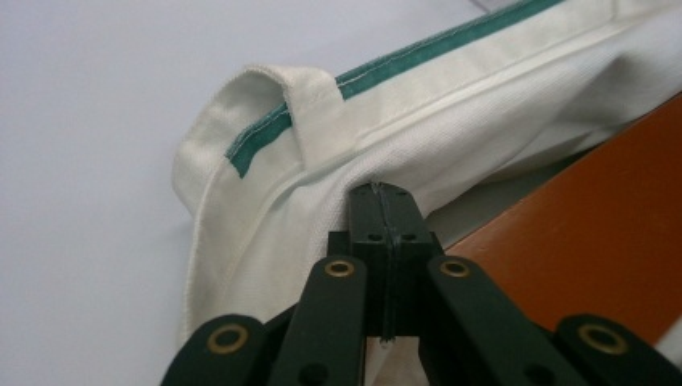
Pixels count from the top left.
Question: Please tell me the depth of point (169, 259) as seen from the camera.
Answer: 15.2 cm

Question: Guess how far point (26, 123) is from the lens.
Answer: 18.9 cm

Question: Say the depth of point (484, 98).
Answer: 12.7 cm

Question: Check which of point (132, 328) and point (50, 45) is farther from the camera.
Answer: Point (50, 45)

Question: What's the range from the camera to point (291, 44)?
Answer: 22.8 cm

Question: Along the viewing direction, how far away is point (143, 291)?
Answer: 14.4 cm

